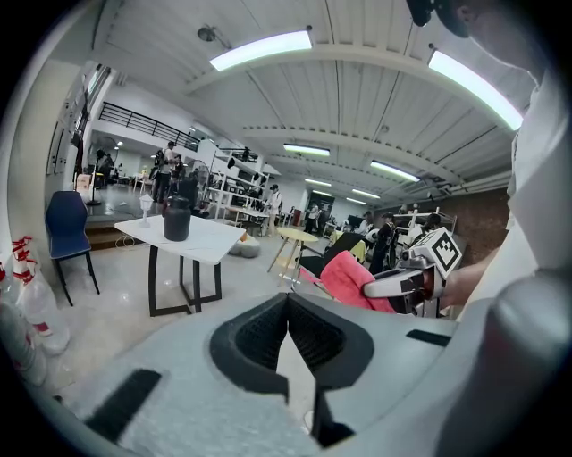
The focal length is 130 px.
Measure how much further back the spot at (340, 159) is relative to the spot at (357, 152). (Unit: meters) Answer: ~0.77 metres
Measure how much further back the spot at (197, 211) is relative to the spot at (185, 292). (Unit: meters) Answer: ~1.59 metres
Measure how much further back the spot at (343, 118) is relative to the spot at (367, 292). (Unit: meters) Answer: ~1.77 metres
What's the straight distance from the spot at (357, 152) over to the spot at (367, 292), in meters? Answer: ~3.87 metres
